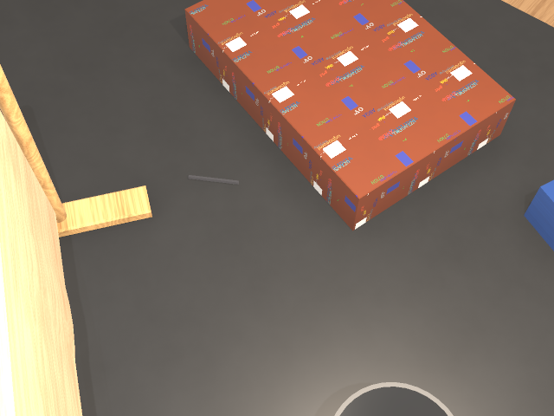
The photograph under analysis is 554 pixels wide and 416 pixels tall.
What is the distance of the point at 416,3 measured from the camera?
832 mm

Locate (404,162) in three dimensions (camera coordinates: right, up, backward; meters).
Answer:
(0.111, 0.040, -0.650)

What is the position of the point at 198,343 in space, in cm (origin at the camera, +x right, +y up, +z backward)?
(-6.5, -11.3, -62.0)

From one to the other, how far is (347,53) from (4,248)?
42.8cm

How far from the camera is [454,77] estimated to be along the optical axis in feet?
2.304

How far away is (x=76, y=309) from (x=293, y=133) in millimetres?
245

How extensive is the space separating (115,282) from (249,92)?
0.220 meters

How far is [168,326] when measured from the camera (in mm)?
627

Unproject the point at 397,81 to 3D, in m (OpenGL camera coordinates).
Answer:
(0.113, 0.119, -0.699)

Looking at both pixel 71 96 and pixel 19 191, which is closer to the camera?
pixel 19 191

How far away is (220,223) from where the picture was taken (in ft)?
2.233

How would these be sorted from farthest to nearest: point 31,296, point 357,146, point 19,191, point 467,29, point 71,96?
point 467,29 → point 71,96 → point 357,146 → point 19,191 → point 31,296

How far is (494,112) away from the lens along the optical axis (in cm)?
68.2

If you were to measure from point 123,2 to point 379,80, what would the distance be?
315 millimetres

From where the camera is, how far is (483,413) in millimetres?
592

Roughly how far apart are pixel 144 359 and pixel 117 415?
0.163ft

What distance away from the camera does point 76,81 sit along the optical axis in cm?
76.6

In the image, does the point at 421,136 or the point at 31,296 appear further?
the point at 421,136

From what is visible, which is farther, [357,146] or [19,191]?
[357,146]

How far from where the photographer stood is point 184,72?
775 mm

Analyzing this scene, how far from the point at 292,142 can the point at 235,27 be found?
0.446 feet

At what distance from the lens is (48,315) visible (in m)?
0.447

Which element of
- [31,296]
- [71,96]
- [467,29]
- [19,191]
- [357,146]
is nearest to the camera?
[31,296]
